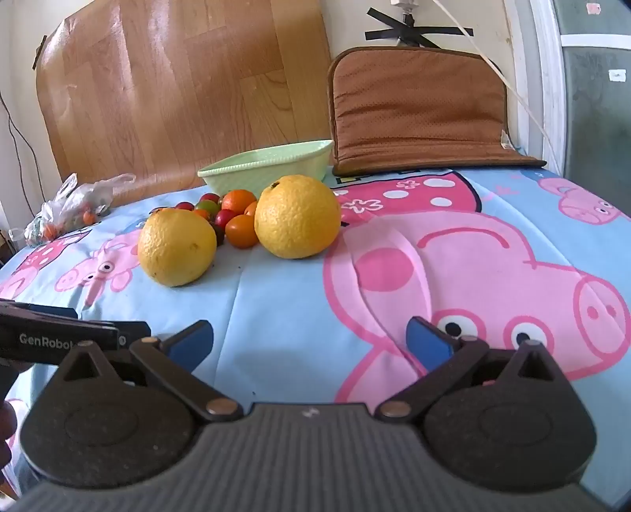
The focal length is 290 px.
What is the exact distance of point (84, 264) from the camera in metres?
0.295

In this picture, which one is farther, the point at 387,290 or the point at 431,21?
the point at 431,21

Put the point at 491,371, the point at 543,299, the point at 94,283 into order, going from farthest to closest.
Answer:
the point at 94,283
the point at 543,299
the point at 491,371

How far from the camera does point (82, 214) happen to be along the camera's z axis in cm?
48.0

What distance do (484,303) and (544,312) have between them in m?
0.041

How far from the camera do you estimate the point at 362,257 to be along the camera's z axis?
21.2 cm

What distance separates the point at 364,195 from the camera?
32.4cm

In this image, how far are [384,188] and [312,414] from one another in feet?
1.047

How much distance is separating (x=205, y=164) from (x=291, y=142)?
18.9 centimetres

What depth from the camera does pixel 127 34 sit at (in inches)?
15.97

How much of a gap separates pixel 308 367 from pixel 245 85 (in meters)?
0.527

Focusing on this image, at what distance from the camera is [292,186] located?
0.667 ft

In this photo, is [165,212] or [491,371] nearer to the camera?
[491,371]

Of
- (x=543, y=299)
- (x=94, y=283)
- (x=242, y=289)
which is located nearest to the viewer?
(x=543, y=299)

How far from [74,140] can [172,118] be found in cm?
32.2

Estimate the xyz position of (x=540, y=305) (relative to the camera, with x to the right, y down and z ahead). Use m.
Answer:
(0.141, 0.031, 0.137)

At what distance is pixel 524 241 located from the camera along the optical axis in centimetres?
19.2

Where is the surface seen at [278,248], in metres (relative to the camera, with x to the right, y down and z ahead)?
(-0.022, -0.005, 0.211)

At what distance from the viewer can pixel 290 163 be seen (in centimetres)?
32.5

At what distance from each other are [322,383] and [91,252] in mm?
372

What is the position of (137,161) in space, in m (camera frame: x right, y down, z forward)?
(-0.399, -0.217, 0.575)

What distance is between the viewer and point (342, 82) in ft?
1.553

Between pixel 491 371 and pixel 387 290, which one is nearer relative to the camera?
pixel 491 371
